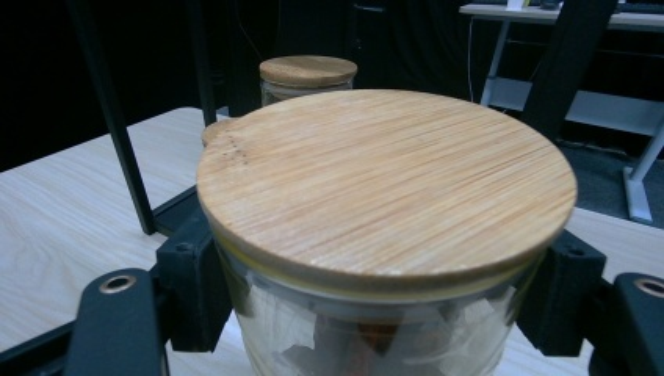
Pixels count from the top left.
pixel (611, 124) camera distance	1.60m.
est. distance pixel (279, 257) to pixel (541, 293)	0.06m.
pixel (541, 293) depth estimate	0.07m.
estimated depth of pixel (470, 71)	1.87m.
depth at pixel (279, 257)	0.05m.
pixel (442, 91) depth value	2.05m.
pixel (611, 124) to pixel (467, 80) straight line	0.71m.
